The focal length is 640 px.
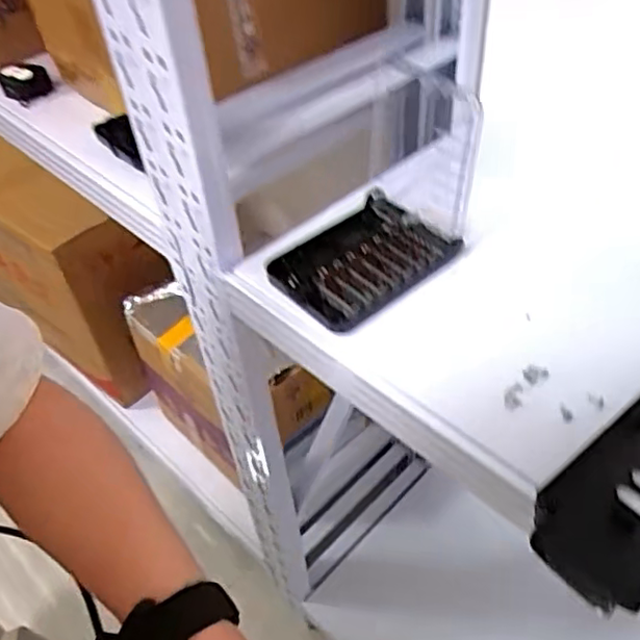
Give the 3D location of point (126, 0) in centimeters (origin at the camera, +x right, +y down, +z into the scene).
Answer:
(-13.7, -22.9, 46.6)

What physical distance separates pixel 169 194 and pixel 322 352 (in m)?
0.21

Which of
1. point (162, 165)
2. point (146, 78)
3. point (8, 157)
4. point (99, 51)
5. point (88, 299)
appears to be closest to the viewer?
point (146, 78)

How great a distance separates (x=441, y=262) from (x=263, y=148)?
0.23 metres

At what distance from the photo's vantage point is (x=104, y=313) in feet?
4.34

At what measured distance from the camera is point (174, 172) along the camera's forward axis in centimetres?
56.6

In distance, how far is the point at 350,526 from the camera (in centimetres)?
122.7

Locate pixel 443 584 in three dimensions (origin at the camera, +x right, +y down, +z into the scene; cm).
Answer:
(22.5, 47.0, 114.3)

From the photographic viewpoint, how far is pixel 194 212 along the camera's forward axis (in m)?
0.58

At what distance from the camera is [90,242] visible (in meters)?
1.27

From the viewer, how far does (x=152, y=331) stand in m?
1.18

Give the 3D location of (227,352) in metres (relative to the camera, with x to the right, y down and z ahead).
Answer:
(-0.099, 0.034, 0.718)

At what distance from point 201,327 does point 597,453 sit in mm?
462

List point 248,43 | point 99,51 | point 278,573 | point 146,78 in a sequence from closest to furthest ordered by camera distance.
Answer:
1. point 146,78
2. point 248,43
3. point 99,51
4. point 278,573

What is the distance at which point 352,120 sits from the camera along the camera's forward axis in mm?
671

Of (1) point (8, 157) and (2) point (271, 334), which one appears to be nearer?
(2) point (271, 334)

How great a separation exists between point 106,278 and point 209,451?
39.7 centimetres

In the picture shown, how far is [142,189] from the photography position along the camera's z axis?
708 millimetres

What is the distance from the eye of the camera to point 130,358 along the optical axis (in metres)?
1.35

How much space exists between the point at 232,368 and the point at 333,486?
63.3 cm

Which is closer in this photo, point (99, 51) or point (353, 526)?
point (99, 51)

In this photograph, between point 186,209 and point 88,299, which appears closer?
point 186,209

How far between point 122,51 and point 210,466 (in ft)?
3.20
